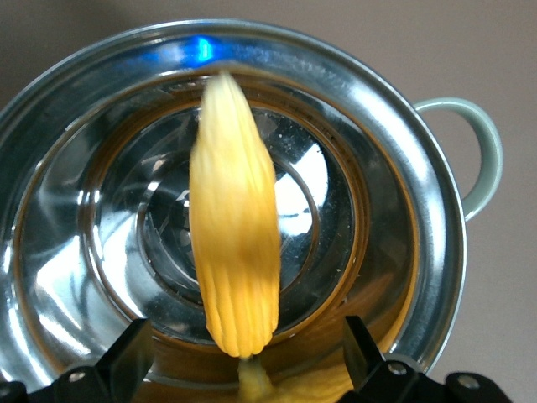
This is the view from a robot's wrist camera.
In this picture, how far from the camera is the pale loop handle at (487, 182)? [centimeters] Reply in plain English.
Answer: From the lens, the pale loop handle at (487, 182) is about 16.6 centimeters away.
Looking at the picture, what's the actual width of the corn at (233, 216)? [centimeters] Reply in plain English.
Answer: In reality, the corn at (233, 216) is 4.2 centimeters wide.
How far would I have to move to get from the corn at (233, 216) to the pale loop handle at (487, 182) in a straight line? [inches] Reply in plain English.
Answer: A string stretched from the corn at (233, 216) to the pale loop handle at (487, 182) would measure 5.2 inches.
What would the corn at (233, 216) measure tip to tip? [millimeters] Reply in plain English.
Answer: Along its longest axis, the corn at (233, 216) measures 148 millimeters.
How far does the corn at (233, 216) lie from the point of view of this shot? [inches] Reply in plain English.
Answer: The corn at (233, 216) sits 6.1 inches from the camera.
